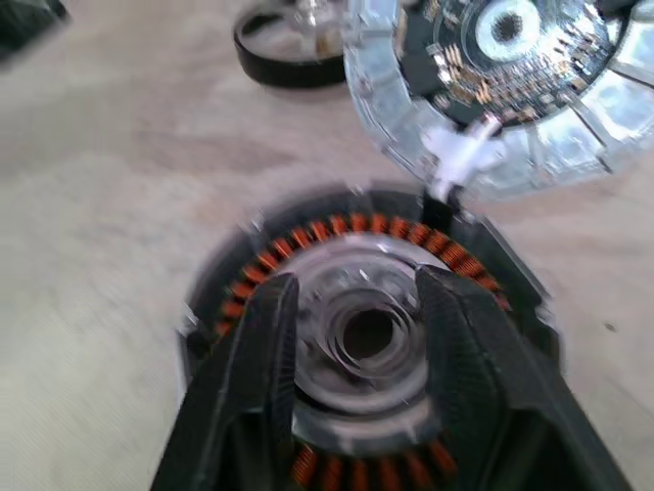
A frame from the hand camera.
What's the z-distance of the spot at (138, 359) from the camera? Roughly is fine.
Approximately 12 cm.
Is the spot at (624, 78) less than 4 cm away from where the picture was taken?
No.
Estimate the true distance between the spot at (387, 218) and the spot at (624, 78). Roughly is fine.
Approximately 6 cm.
